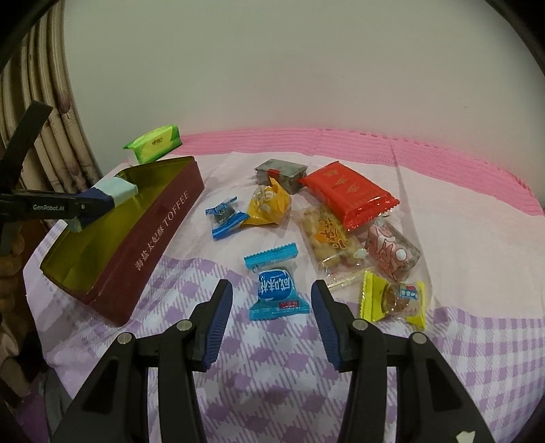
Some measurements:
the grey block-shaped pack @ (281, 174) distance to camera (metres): 0.251
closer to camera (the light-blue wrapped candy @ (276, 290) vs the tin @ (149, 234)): light-blue wrapped candy
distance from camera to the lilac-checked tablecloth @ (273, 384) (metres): 0.109
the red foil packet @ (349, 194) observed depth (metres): 0.191
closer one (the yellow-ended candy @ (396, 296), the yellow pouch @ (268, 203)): yellow-ended candy
